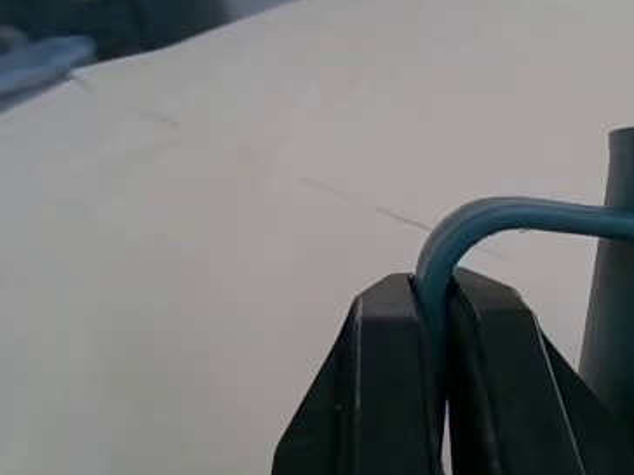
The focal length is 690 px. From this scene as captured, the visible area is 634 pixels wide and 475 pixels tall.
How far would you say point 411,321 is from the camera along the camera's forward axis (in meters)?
0.074

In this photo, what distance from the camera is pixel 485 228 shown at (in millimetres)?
84

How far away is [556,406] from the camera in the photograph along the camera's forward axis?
0.063m

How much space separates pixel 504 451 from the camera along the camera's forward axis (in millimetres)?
59

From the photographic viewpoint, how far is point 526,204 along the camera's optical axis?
8.6 centimetres

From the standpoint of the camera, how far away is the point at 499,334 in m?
0.072

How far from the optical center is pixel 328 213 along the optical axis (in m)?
0.353

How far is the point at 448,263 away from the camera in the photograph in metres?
0.083

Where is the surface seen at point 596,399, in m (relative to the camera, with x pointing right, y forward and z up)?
(0.028, 0.067, -0.016)

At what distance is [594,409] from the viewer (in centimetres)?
6.5
